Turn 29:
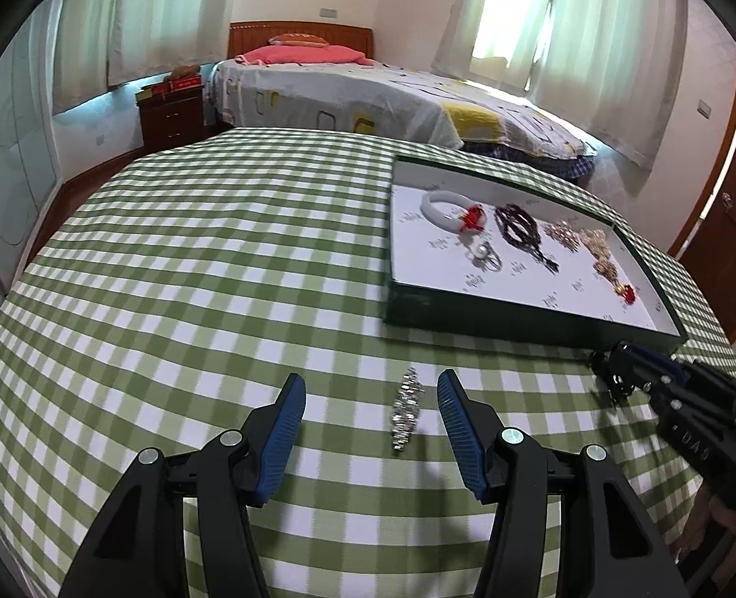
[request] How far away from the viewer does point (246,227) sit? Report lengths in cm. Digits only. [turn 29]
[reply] 23.5
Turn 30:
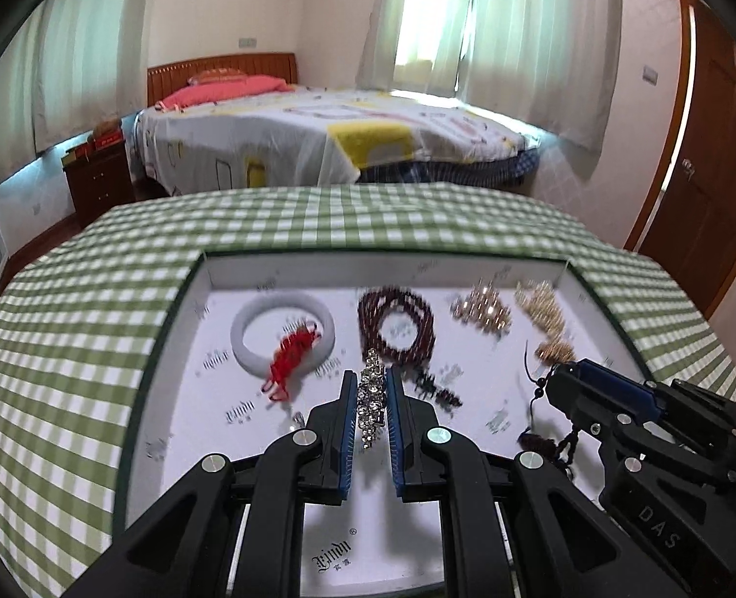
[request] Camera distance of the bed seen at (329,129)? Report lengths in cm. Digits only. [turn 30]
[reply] 44.5
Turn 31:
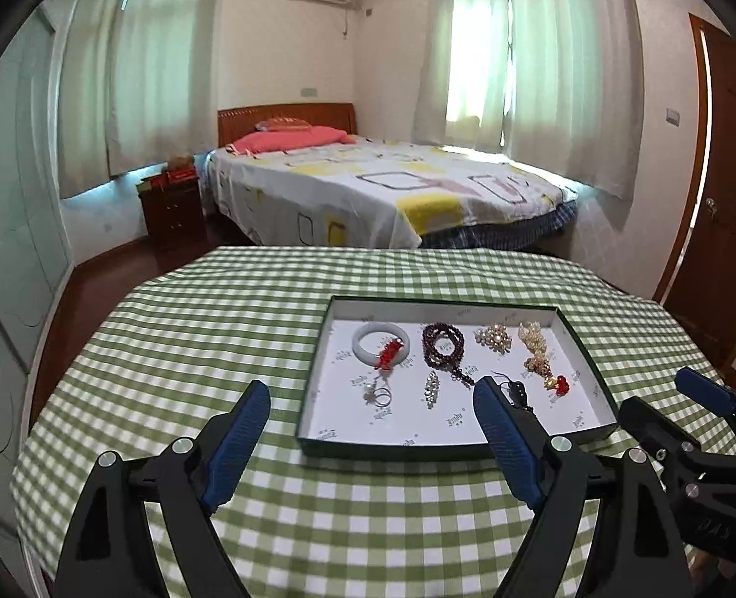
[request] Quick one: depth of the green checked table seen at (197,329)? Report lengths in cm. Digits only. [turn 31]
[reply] 37.5
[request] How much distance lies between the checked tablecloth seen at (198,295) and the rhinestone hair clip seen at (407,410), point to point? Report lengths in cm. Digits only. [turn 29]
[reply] 15.1
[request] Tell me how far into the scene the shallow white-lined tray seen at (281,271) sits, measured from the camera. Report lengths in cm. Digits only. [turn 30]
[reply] 21.8
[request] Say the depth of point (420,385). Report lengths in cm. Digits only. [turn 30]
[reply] 17.3
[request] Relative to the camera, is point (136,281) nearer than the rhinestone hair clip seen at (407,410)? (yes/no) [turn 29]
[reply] No.
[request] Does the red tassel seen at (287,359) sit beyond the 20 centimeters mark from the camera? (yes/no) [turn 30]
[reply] No.
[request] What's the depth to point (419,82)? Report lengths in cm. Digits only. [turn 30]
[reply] 146.5
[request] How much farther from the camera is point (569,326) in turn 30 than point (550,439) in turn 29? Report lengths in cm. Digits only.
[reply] 8.7
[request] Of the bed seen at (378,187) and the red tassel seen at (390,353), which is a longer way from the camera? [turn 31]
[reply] bed
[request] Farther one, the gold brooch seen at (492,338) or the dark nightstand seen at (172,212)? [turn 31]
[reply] dark nightstand
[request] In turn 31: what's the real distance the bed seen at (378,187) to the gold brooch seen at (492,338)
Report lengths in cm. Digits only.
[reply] 55.9
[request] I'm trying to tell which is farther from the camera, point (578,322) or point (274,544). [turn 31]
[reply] point (578,322)
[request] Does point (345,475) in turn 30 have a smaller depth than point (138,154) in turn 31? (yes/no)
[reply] Yes.
